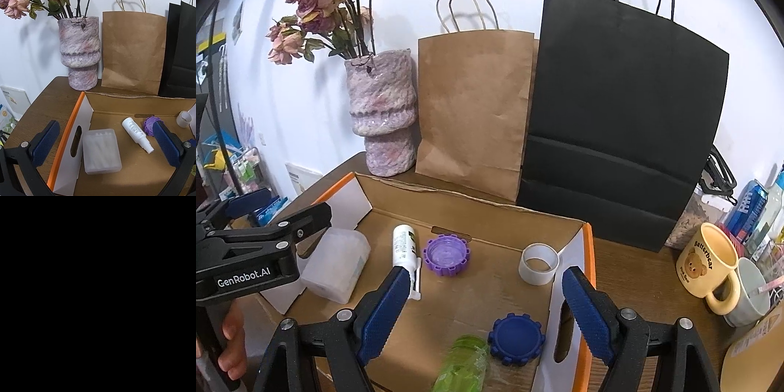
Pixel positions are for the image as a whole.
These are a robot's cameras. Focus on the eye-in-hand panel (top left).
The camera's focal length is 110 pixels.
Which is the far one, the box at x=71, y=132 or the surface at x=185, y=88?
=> The surface at x=185, y=88
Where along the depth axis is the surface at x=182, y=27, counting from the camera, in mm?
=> Approximately 178 mm
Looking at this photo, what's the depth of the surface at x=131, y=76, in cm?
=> Approximately 34.2 cm
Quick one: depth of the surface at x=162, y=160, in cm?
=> Approximately 17.7 cm
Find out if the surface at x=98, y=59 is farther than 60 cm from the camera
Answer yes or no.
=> No
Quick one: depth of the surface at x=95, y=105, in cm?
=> Approximately 28.2 cm
